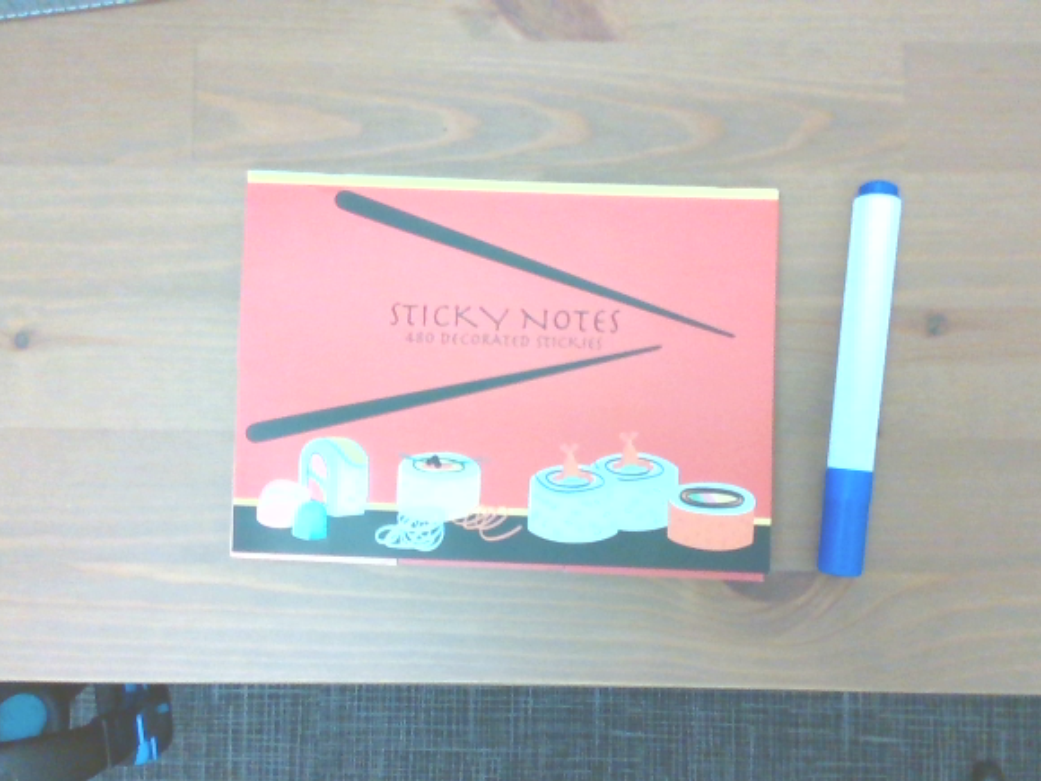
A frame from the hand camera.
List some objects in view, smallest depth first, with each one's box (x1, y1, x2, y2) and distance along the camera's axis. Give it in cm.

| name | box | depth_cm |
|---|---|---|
| blue and white marker | [818, 181, 901, 576] | 35.3 |
| red sticky notes booklet | [232, 172, 779, 580] | 36.5 |

